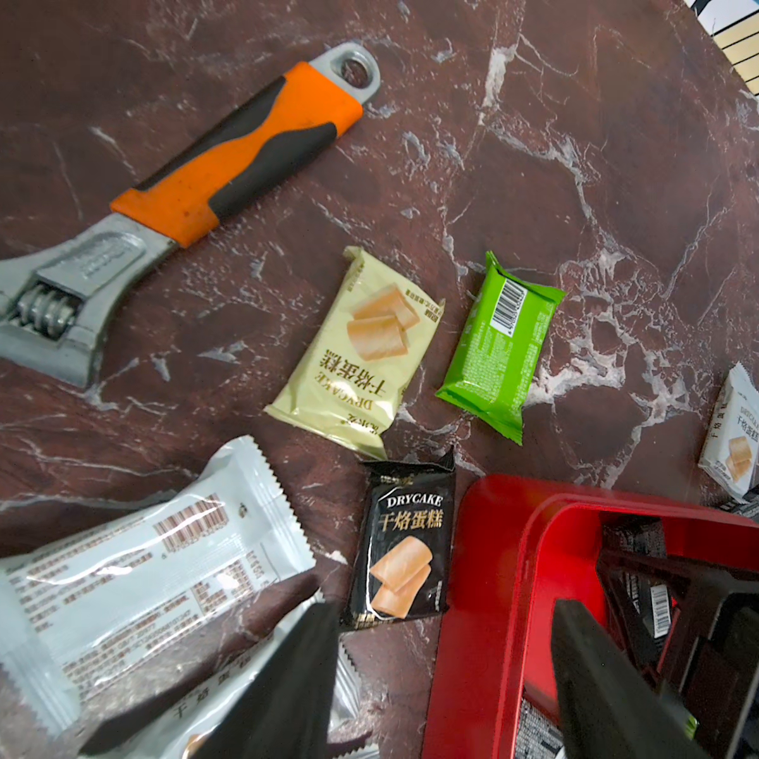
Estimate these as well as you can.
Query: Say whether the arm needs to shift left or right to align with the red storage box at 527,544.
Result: Hmm, right.
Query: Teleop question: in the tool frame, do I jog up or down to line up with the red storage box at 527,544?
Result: It's down in the gripper's frame.
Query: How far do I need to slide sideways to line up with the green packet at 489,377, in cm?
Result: About 2 cm to the right.
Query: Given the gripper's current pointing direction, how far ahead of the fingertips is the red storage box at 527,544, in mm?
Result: About 62 mm, forward only.
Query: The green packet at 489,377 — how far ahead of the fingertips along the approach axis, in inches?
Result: 5 in more.
